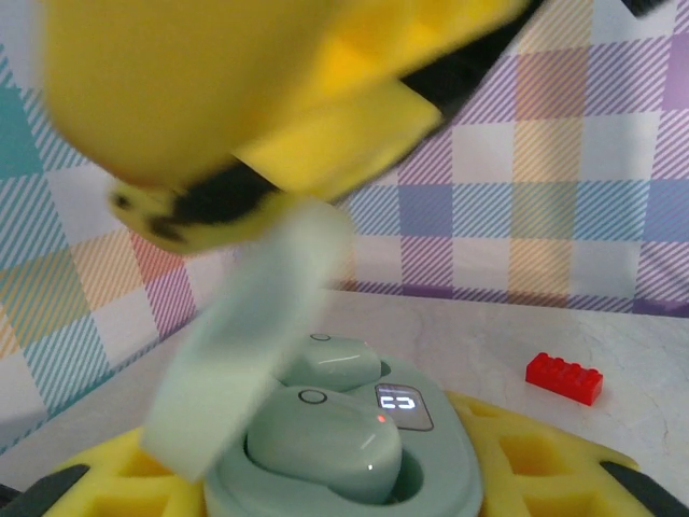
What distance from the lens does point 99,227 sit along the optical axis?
53.8 cm

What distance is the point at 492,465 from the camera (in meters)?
0.061

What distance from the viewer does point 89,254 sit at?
0.527m

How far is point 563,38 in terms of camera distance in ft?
1.812

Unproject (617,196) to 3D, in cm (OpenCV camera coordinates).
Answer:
(39.4, -8.9, 59.0)

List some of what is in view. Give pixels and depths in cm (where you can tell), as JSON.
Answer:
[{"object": "raised lid", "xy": [253, 334]}, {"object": "mint charging case", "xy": [447, 463], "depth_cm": 5.8}]

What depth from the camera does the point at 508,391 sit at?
434 mm

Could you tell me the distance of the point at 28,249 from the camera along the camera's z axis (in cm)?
45.8

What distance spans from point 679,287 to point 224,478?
2.419 feet

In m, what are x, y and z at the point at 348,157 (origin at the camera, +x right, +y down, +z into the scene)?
(0.002, -0.019, 0.077)

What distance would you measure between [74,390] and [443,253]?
1.849 ft

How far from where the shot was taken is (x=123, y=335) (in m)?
0.574

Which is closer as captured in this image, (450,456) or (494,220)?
(450,456)

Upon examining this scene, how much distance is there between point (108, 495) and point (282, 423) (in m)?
0.024

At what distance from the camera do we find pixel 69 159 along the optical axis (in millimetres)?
498

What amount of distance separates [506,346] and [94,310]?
518mm

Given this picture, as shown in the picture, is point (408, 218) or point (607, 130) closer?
point (607, 130)

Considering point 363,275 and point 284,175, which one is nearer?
point 284,175
